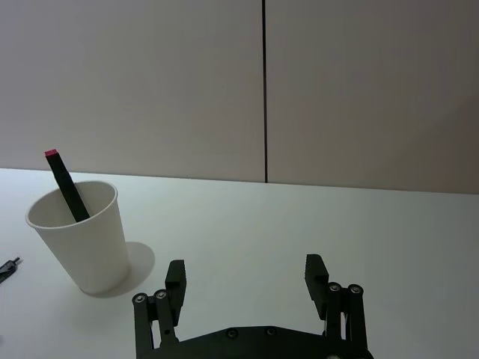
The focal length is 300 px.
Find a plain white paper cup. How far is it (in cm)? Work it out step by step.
Position in the image: (88, 247)
Endpoints: (57, 259), (118, 209)
Apparent size = sqrt((118 - 57)^2 + (259 - 209)^2) = 79 px
Actual size ≈ 8.0 cm
Distance from the camera = focal length * actual size / apparent size = 300 * 8.0 / 79 = 30.4 cm
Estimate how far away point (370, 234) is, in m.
0.412
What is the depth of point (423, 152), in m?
0.443
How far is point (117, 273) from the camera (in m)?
0.346
